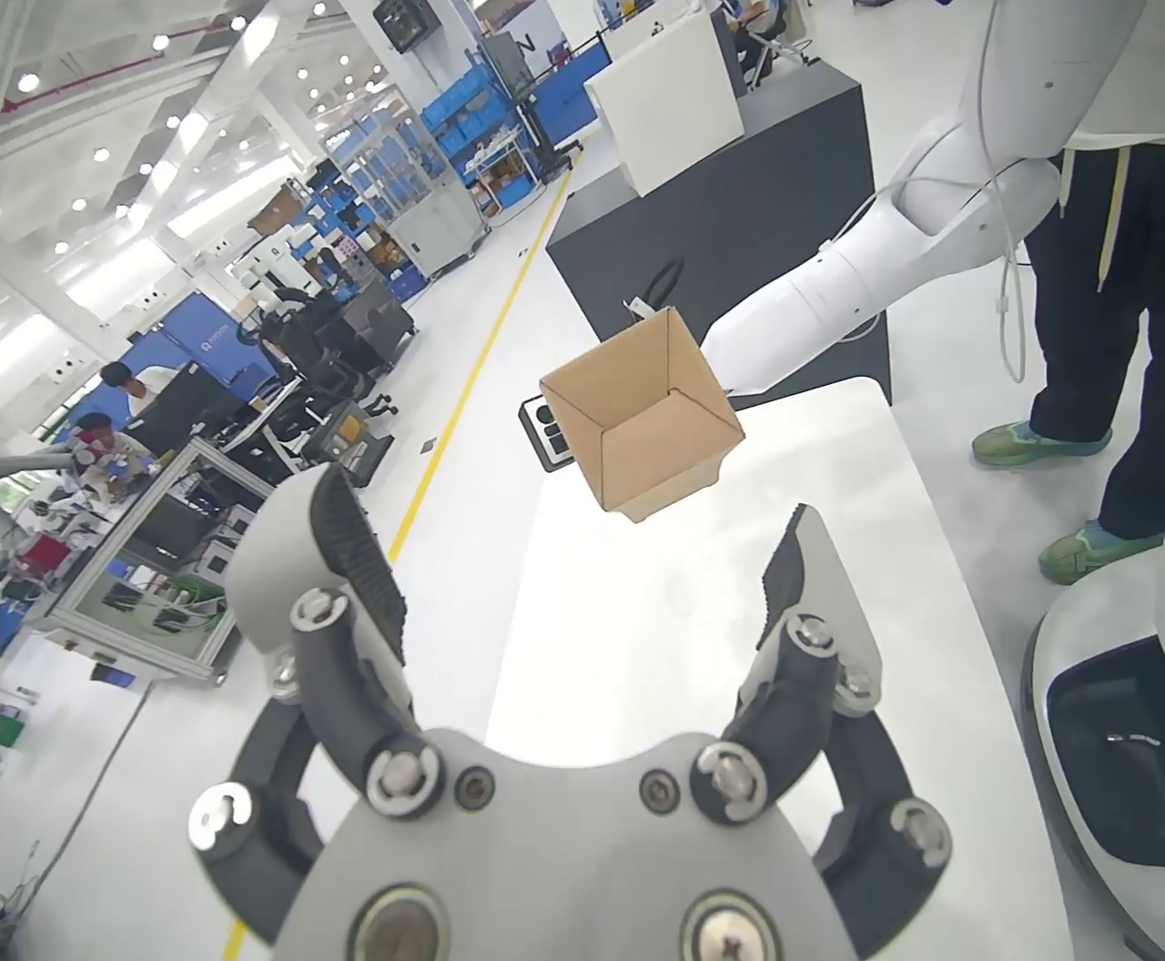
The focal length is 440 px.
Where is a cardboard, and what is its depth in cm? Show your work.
Position in the image: (649, 425)
Edge pixels: (575, 458), (715, 381)
Size in pixels = sqrt((715 - 575)**2 + (458 - 381)**2) = 160 px
Real size ~ 8.3 cm
Distance from the camera = focal length * real size / size in pixels = 440 * 8.3 / 160 = 22.8 cm
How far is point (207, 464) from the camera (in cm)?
272.9
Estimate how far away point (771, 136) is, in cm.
85.6
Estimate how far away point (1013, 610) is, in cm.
89.5
